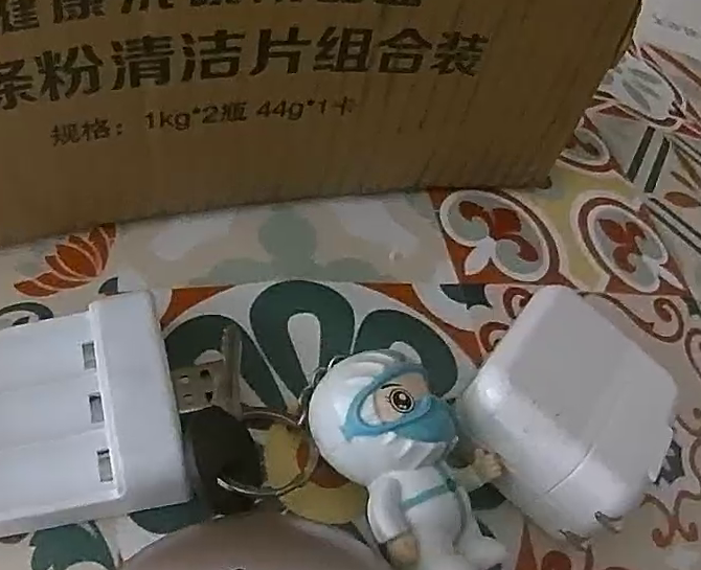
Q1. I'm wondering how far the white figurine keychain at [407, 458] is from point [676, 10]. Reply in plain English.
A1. 46.9 cm or so.

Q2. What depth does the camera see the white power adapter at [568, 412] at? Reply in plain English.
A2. About 12.4 cm.

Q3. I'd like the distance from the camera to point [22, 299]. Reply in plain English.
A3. 15.0 cm from the camera.

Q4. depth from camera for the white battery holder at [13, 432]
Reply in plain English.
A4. It's roughly 12.1 cm from the lens.

